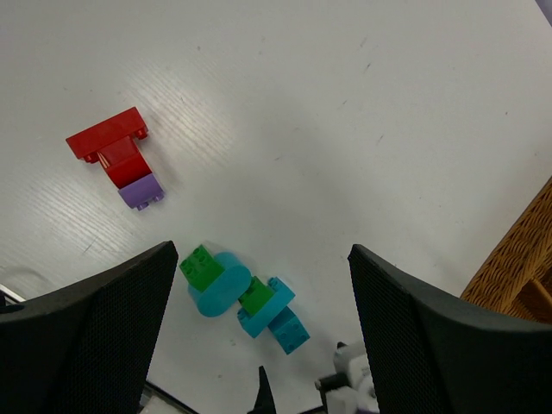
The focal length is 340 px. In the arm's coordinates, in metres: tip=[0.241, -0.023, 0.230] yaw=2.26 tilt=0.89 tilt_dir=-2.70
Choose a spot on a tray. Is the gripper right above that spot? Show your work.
Tray: pixel (517, 268)
Spot straight below the gripper: (208, 219)
Error right in the image ≈ 0.384 m
Error up in the image ≈ -0.061 m
Image right, in the arm's axes = (cos(yaw), sin(yaw)) = (cos(2.26), sin(2.26)) = (-0.636, 0.772)
Image up, in the arm's axes = (-sin(yaw), cos(yaw)) = (-0.772, -0.636)
Move = error right · image right + error up · image up = 0.384 · (-0.636, 0.772) + (-0.061) · (-0.772, -0.636) = (-0.197, 0.335) m
Goal = tip + move = (0.241, -0.023) + (-0.197, 0.335) = (0.044, 0.312) m
Length of the move = √((-0.197)² + 0.335²) = 0.389 m
Lined up (within 0.02 m)? 0.389 ≥ 0.02, so no
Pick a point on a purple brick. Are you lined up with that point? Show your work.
Purple brick: pixel (140, 192)
Spot straight below the gripper: (208, 219)
Error right in the image ≈ -0.064 m
Error up in the image ≈ 0.027 m
Image right, in the arm's axes = (cos(yaw), sin(yaw)) = (cos(2.26), sin(2.26)) = (-0.636, 0.772)
Image up, in the arm's axes = (-sin(yaw), cos(yaw)) = (-0.772, -0.636)
Move = error right · image right + error up · image up = -0.064 · (-0.636, 0.772) + 0.027 · (-0.772, -0.636) = (0.020, -0.067) m
Goal = tip + move = (0.241, -0.023) + (0.020, -0.067) = (0.261, -0.090) m
Length of the move = √(0.020² + (-0.067)²) = 0.070 m
Lined up (within 0.02 m)? 0.070 ≥ 0.02, so no
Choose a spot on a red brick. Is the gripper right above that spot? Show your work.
Red brick: pixel (113, 147)
Spot straight below the gripper: (208, 219)
Error right in the image ≈ -0.086 m
Error up in the image ≈ 0.066 m
Image right, in the arm's axes = (cos(yaw), sin(yaw)) = (cos(2.26), sin(2.26)) = (-0.636, 0.772)
Image up, in the arm's axes = (-sin(yaw), cos(yaw)) = (-0.772, -0.636)
Move = error right · image right + error up · image up = -0.086 · (-0.636, 0.772) + 0.066 · (-0.772, -0.636) = (0.004, -0.108) m
Goal = tip + move = (0.241, -0.023) + (0.004, -0.108) = (0.245, -0.131) m
Length of the move = √(0.004² + (-0.108)²) = 0.108 m
Lined up (within 0.02 m)? 0.108 ≥ 0.02, so no
